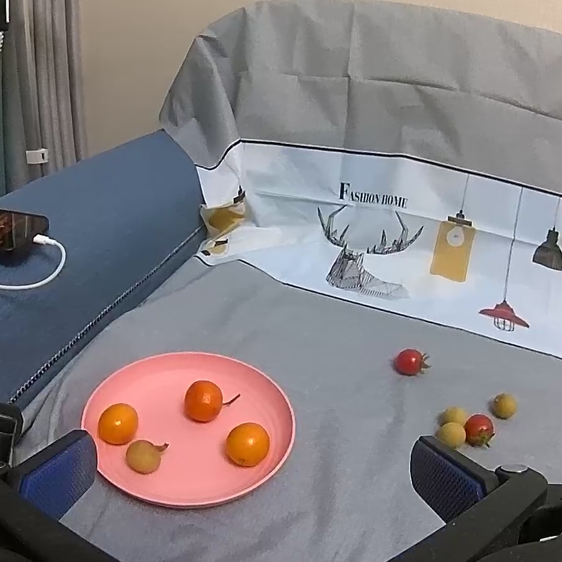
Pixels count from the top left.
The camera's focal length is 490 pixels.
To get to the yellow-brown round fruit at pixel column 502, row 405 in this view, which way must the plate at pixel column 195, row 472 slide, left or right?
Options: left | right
right
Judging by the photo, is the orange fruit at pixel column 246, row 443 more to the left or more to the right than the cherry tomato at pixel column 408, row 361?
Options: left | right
left
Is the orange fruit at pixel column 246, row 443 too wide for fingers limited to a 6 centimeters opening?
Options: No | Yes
No
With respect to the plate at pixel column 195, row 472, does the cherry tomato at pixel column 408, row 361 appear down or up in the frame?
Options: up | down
up
